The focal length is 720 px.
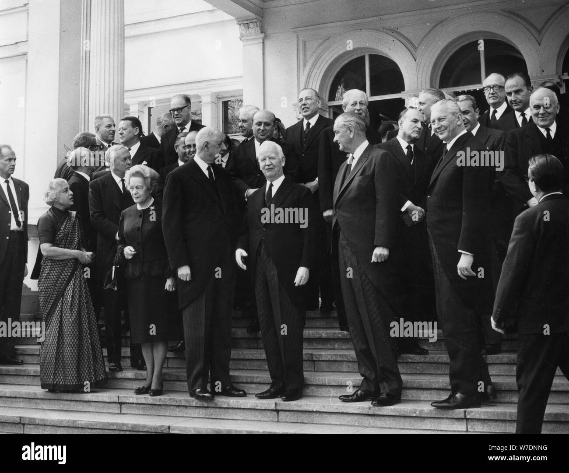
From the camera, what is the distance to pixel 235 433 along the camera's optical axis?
5.05m

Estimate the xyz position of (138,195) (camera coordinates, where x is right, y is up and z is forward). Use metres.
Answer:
(-1.24, 0.34, 6.09)

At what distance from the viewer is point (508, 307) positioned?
418cm

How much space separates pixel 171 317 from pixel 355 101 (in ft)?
8.58

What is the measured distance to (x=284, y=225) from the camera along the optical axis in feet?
18.7

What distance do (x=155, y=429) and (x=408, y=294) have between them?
91.5 inches

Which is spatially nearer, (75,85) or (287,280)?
(287,280)

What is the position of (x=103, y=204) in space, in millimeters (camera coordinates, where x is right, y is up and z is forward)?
(-1706, 297, 6777)

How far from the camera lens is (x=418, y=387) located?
5312 mm

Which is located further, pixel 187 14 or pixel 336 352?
pixel 187 14

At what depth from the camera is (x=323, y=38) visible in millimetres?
13242

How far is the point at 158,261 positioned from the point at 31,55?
5.77 metres

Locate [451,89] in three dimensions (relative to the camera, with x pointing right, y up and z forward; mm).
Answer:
(2844, 2519, 12281)

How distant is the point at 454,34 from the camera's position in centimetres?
1205

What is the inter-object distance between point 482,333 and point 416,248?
1236mm

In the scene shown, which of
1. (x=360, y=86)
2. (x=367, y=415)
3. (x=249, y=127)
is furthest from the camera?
(x=360, y=86)

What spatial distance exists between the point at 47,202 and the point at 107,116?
191 cm

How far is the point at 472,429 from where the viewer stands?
4.75 metres

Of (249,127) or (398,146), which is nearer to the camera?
(398,146)

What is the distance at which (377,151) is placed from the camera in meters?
5.45

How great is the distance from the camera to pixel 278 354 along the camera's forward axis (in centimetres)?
562

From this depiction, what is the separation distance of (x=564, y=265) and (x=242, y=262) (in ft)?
8.61

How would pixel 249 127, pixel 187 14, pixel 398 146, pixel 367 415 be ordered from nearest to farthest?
pixel 367 415 → pixel 398 146 → pixel 249 127 → pixel 187 14
